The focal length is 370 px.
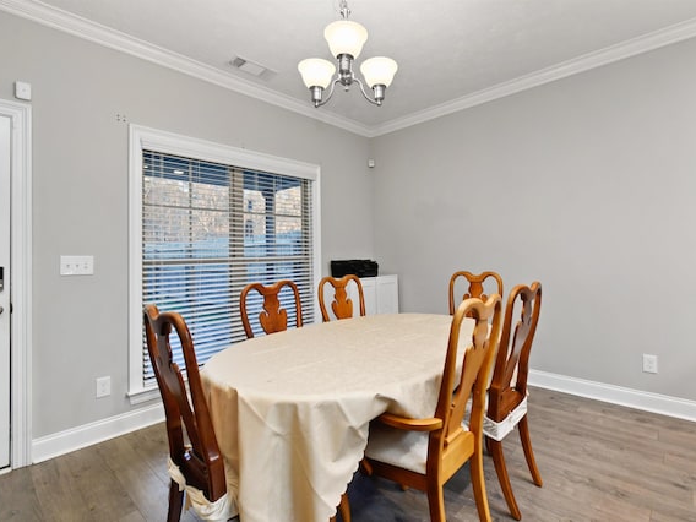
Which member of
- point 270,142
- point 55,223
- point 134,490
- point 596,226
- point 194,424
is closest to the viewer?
point 194,424

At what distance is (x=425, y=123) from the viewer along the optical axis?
4100 mm

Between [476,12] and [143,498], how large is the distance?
134 inches

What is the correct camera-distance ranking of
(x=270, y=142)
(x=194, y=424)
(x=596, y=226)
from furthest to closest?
1. (x=270, y=142)
2. (x=596, y=226)
3. (x=194, y=424)

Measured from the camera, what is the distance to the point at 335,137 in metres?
4.19

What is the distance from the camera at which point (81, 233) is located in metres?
2.46

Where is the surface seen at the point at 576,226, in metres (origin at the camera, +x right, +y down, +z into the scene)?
(1.94, -0.30, 3.09)

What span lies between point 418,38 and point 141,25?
1.90 meters

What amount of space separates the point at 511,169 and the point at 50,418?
4.03 m

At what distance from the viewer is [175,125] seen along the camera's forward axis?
9.54ft

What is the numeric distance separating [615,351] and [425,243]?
198cm

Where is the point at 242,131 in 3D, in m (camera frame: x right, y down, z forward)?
(-0.95, -1.16, 3.33)

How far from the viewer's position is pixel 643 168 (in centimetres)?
277

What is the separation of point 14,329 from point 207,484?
1.82 m

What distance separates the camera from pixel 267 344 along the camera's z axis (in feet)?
6.08

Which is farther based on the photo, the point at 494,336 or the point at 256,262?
the point at 256,262

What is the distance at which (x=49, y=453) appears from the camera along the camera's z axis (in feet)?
7.55

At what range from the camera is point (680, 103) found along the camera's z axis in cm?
262

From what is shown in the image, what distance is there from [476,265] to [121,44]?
344cm

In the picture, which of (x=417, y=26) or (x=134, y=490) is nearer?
(x=134, y=490)

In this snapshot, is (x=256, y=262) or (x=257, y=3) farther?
(x=256, y=262)

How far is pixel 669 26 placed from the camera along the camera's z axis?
2.57 meters

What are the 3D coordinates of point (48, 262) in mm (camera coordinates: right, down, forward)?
(-1861, 11, 2336)
